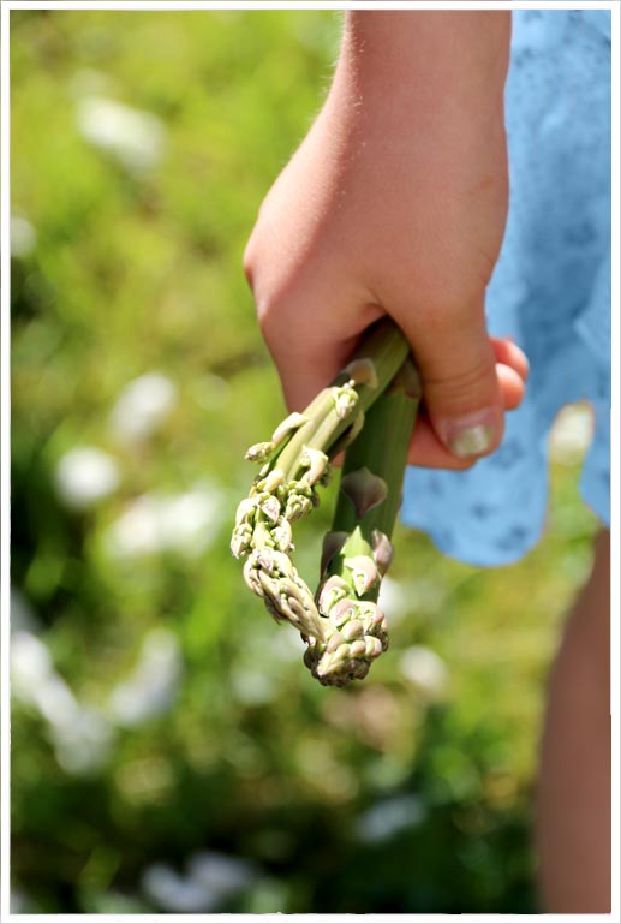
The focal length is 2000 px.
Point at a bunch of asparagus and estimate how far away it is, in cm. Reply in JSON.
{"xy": [357, 517], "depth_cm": 54.8}
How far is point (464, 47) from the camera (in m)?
0.56
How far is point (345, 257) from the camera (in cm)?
57.6
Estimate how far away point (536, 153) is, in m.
0.68
